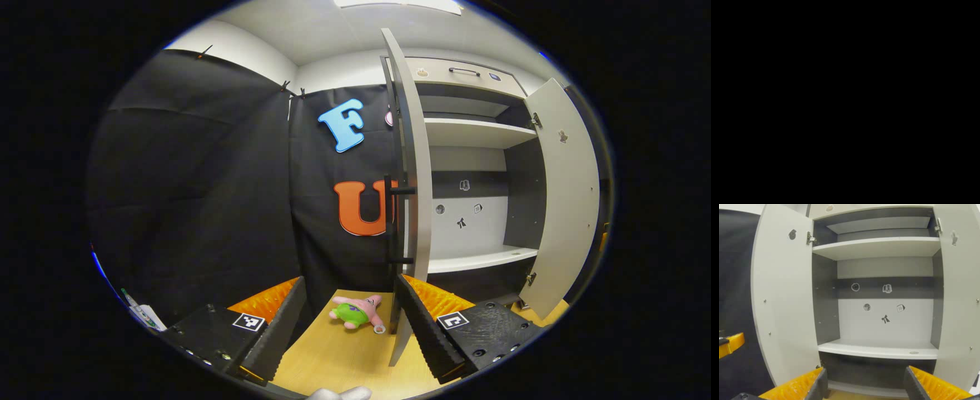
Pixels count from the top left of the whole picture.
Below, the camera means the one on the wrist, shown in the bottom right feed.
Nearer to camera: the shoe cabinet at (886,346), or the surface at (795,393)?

the surface at (795,393)

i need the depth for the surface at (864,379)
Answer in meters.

0.72 m

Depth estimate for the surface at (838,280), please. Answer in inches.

34 in

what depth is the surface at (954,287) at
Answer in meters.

0.32 m

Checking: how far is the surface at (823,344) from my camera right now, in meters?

0.70 m

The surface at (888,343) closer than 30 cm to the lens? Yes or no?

no

